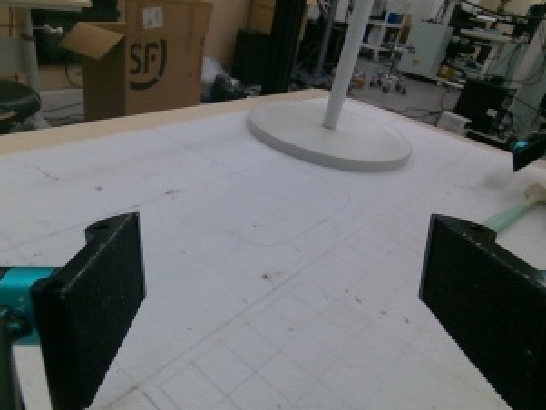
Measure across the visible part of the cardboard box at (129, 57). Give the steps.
Physical span ≈ 60.3 cm
Edges: (81, 65), (203, 46)
Span in the image = √((203 − 81)² + (65 − 46)²) = 123 px
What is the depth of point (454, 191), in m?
0.430
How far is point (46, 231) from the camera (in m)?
0.255
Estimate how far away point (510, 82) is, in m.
3.019
